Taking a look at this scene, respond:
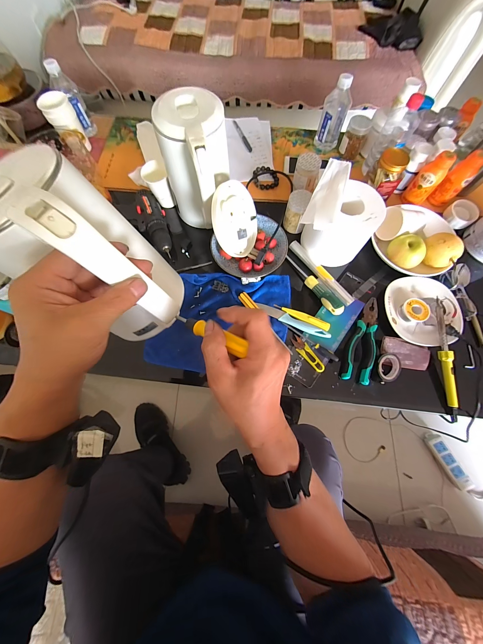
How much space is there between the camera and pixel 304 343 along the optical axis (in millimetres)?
501

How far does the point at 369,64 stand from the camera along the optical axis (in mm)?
895

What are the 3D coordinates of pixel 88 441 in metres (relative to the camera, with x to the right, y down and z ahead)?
(-0.138, 0.107, 0.209)

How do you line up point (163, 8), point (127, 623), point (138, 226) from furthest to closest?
point (163, 8), point (138, 226), point (127, 623)

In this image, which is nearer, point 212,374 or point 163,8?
point 212,374

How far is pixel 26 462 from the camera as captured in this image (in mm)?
200

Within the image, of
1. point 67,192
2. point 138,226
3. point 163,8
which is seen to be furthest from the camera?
point 163,8

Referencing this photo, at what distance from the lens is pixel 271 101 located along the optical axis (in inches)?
39.74

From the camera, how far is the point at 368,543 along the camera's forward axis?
22.20 inches

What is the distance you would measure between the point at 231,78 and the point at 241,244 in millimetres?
937

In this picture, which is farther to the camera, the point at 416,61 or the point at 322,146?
the point at 416,61

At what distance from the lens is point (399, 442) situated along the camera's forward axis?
31.83 inches

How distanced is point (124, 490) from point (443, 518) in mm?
946

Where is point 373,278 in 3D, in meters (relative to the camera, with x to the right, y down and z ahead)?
(0.316, -0.105, 0.560)

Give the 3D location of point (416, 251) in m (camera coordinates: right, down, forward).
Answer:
(0.372, -0.149, 0.495)

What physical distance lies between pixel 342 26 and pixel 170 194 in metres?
1.117

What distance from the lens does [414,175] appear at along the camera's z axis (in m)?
0.560

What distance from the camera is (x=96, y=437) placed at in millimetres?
211

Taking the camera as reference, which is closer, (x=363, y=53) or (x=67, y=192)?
(x=67, y=192)

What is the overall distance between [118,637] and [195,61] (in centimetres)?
158.9

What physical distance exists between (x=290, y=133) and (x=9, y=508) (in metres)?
0.933

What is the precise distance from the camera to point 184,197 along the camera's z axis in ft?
1.711

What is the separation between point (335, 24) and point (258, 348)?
4.895ft
